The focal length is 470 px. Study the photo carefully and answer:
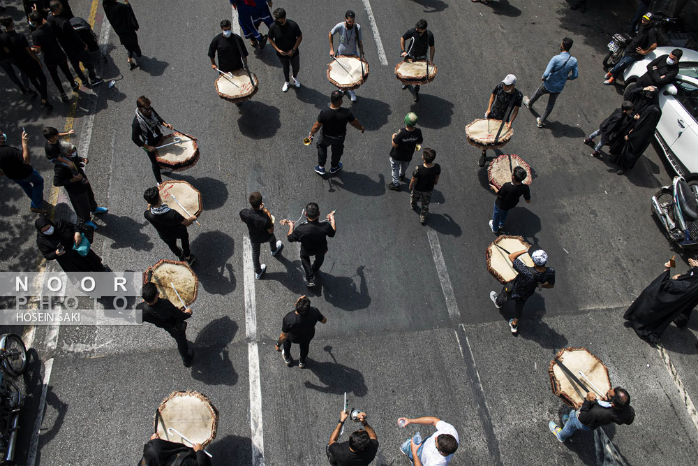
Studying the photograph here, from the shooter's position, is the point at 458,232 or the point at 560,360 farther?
the point at 458,232

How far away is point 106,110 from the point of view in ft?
35.7

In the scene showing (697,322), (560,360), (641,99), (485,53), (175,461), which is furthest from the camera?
(485,53)

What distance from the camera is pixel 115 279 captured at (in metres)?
8.41

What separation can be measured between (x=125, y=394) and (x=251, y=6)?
9287 mm

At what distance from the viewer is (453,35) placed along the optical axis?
13344 millimetres

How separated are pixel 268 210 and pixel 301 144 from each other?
6.54 ft

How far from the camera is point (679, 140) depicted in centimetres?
1028

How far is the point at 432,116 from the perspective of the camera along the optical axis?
11398 millimetres

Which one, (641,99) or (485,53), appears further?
(485,53)

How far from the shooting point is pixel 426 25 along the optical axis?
10523 mm

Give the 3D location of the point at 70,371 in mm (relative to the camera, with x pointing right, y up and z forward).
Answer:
(-4424, -2198, 7473)

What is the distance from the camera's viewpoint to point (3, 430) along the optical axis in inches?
258

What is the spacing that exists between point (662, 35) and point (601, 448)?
10425mm

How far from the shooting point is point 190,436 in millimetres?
6043

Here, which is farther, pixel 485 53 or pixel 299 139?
pixel 485 53

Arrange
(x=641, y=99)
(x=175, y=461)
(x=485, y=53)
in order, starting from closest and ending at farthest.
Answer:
(x=175, y=461), (x=641, y=99), (x=485, y=53)

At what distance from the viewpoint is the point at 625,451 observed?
7.24m

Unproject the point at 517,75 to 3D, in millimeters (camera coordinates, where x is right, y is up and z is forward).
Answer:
(4479, 4191, 12484)

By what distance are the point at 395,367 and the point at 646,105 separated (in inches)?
306

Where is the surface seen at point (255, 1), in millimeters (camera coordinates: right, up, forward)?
(-2319, 5725, 11609)

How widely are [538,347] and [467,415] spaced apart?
1.84m

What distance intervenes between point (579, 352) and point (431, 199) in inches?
164
